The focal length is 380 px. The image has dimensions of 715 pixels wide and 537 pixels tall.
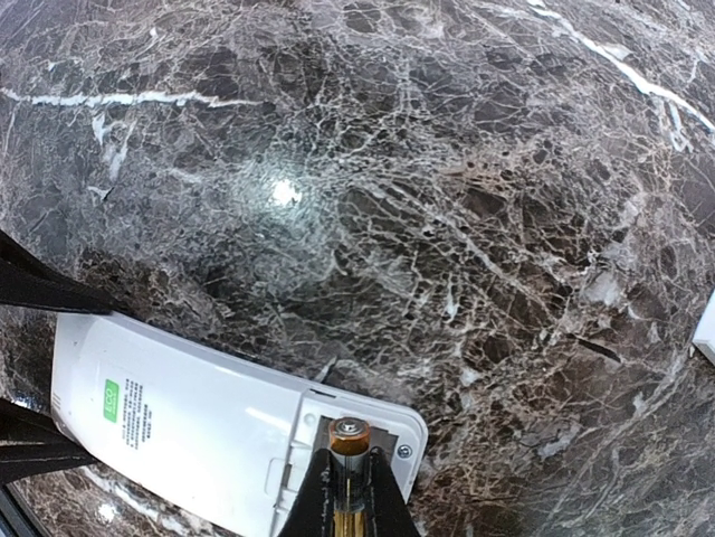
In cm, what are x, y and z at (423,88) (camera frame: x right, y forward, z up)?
(2.7, 12.1, 6.2)

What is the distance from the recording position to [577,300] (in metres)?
0.103

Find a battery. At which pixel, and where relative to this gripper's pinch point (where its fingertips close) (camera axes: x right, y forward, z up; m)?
[349,437], offset (0.000, -0.006, 0.011)

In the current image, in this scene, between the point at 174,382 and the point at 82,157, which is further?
the point at 82,157

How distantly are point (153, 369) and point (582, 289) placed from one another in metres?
0.136

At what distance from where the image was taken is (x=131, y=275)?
13.3cm

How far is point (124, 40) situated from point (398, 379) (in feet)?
0.690

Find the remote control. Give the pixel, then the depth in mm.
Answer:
(202,430), 101 mm

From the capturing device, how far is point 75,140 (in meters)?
0.152

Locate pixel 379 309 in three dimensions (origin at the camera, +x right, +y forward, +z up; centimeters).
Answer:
(1.0, 11.4, -1.2)

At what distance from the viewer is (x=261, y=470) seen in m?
0.097

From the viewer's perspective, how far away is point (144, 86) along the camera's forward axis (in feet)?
0.480

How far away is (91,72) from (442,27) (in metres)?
0.181

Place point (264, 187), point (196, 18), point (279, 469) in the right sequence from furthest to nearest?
point (196, 18) > point (264, 187) > point (279, 469)

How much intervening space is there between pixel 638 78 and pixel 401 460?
0.526 feet

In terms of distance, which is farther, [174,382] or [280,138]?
[280,138]

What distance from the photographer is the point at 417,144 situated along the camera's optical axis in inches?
4.67

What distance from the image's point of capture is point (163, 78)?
0.144 m

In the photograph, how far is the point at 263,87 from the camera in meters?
0.133
